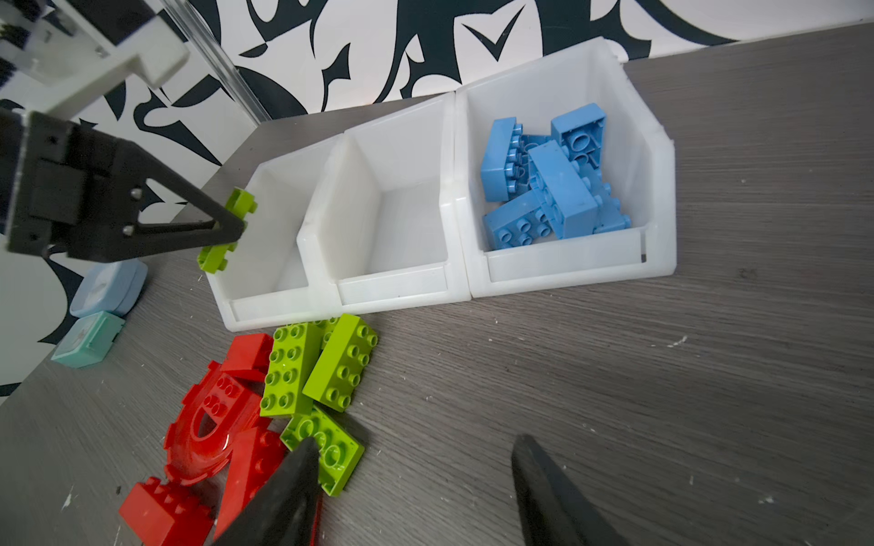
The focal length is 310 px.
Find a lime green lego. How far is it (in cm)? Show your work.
Location: (335, 378)
Opposite edges: (323, 351), (362, 371)
Span in pixels = √((362 − 323)² + (371 − 351)²) = 44 px
Actual span ≈ 3.4 cm
Depth = focal length × actual span ÷ span in pixels = 310 × 3.4 ÷ 44 = 24.0 cm
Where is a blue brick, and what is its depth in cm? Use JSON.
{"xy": [502, 160], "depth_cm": 23.5}
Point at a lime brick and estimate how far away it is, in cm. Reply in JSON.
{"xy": [296, 340], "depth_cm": 24.1}
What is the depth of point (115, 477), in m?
0.291
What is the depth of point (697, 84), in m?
0.287
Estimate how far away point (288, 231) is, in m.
0.383
